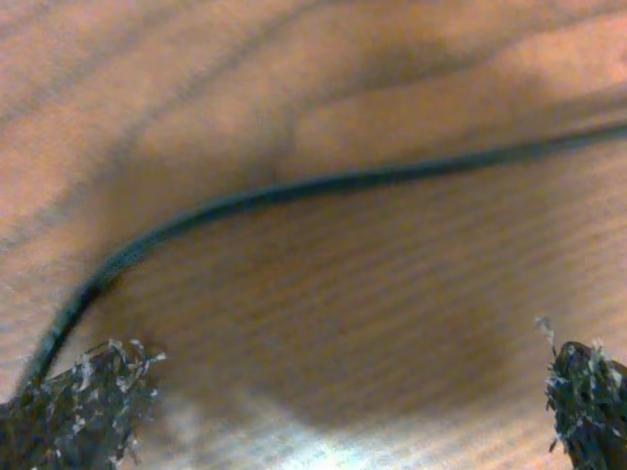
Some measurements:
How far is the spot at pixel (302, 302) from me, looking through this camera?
~10.4 cm
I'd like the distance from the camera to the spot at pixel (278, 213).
~10.5 cm
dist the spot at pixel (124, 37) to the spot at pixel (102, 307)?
~6.6 cm
